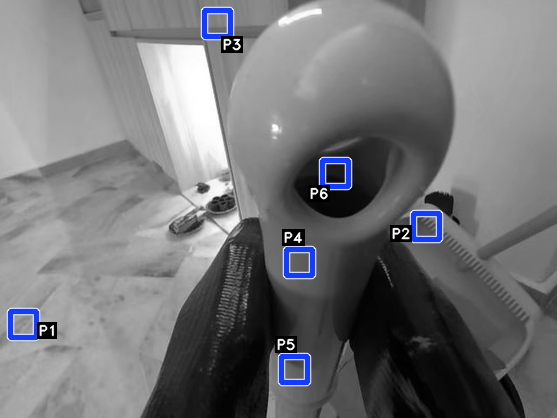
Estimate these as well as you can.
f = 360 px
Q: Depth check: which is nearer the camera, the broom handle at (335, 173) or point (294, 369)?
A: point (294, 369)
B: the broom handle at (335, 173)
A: B
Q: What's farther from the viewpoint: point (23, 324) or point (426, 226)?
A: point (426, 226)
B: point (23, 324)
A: B
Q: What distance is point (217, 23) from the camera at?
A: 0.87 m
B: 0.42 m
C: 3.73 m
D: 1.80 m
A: A
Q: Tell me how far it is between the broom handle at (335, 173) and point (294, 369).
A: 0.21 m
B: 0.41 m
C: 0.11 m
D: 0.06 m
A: D
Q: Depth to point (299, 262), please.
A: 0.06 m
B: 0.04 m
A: A
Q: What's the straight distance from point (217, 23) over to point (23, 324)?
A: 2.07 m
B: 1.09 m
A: B
